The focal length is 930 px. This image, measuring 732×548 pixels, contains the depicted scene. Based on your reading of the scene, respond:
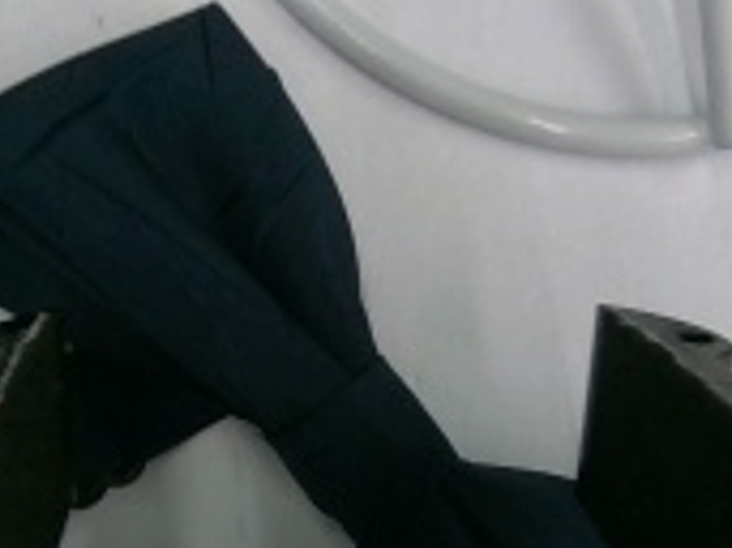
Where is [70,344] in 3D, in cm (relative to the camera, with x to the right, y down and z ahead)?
(-3.0, 0.7, 9.2)

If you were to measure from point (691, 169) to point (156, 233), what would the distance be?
86mm

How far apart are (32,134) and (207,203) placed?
22 mm

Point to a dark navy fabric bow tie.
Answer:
(288, 387)

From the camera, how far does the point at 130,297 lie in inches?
4.10

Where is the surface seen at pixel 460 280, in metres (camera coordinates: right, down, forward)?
(0.013, 0.001, 0.137)

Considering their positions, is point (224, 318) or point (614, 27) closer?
point (224, 318)

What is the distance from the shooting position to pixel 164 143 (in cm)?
11.5

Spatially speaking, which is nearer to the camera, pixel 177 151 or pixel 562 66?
pixel 177 151

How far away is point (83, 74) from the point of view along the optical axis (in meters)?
0.114

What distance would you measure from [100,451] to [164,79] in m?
0.048

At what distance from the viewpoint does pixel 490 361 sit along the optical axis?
0.442 ft

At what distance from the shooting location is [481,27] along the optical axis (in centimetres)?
15.0

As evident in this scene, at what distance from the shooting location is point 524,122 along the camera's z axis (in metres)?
0.144

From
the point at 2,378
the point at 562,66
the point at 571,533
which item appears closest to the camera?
the point at 2,378

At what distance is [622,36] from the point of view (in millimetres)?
155

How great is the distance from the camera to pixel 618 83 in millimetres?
152
